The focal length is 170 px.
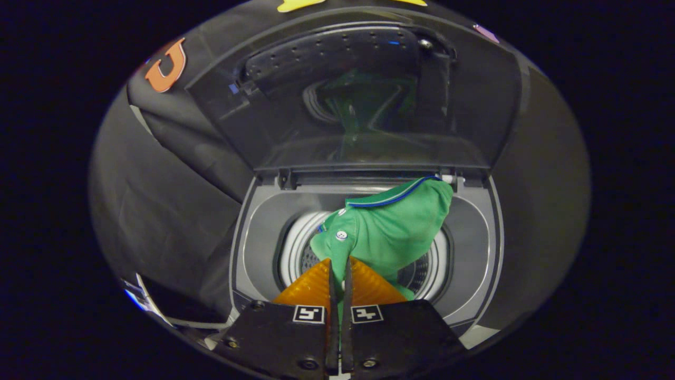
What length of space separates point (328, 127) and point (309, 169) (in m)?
0.078

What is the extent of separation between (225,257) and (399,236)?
121.6 centimetres

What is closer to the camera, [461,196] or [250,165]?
[461,196]

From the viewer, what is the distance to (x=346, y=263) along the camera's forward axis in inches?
5.04

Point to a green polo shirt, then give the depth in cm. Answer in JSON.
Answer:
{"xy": [393, 229], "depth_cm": 14.4}

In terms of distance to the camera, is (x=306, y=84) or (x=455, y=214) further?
(x=455, y=214)

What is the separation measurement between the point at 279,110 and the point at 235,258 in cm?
24.5

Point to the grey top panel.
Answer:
[474, 237]

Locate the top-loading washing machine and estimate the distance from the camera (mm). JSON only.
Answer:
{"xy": [253, 232], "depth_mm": 221}

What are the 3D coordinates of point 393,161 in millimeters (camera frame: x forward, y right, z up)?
(199, 62, 43)

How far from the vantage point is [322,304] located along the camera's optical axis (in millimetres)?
73

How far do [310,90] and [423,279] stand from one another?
308 millimetres

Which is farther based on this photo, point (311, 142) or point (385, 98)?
point (311, 142)

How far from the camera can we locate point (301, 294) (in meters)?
0.081

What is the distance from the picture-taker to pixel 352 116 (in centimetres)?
16.1

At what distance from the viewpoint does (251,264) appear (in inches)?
7.99

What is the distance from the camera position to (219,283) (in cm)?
69.3

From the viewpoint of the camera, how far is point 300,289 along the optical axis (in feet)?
0.286

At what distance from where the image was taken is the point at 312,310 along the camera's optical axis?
60mm

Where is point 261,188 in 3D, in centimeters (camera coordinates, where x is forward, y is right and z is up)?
(25.1, -12.9, 0.6)
